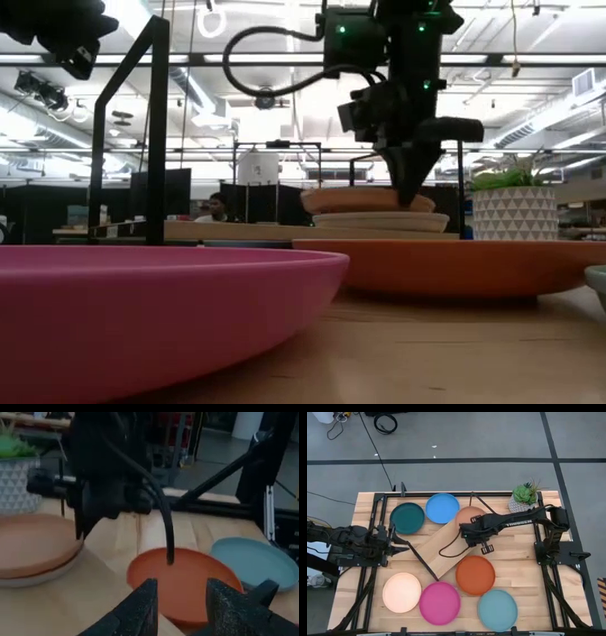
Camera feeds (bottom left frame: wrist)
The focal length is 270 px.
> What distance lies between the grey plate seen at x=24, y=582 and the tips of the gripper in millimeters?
The grey plate seen at x=24, y=582 lies roughly 329 millimetres from the fingertips.
